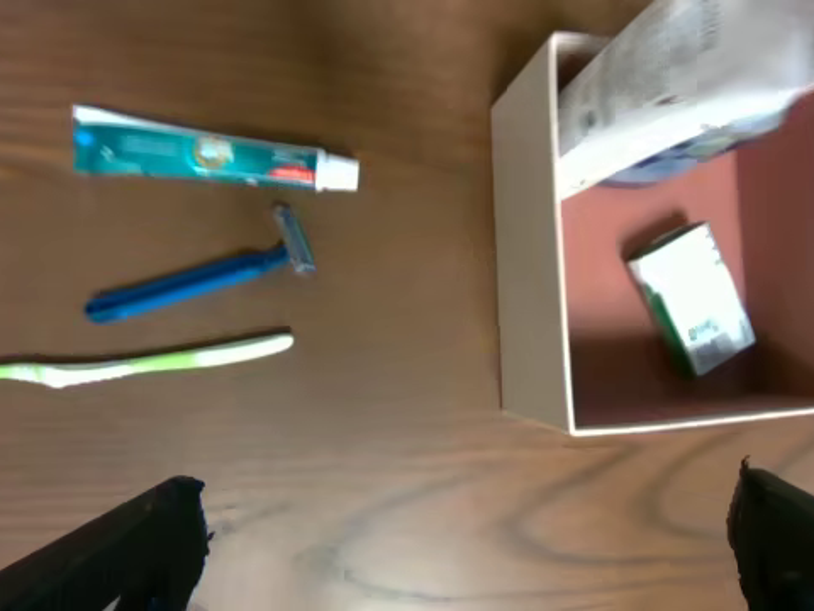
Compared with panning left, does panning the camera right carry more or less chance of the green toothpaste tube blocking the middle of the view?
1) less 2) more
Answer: 1
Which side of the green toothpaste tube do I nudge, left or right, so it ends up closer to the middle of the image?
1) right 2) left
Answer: 2
